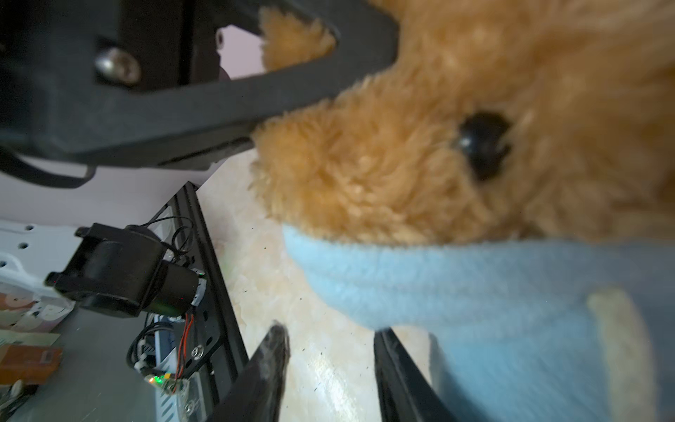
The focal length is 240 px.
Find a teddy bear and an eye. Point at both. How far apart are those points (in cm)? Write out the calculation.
Teddy bear: at (467, 192), depth ≈ 4.9 cm
Eye: at (483, 128), depth ≈ 5.0 cm
Offset across the image ≈ 1.3 cm
Depth offset = 5.0 − 4.9 = 0.1 cm
Total distance = √(offset across the image² + depth offset²) = √(1.3² + 0.1²) = 1.3 cm
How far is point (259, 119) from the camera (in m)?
0.058
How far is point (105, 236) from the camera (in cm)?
26.1
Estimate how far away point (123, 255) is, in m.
0.263
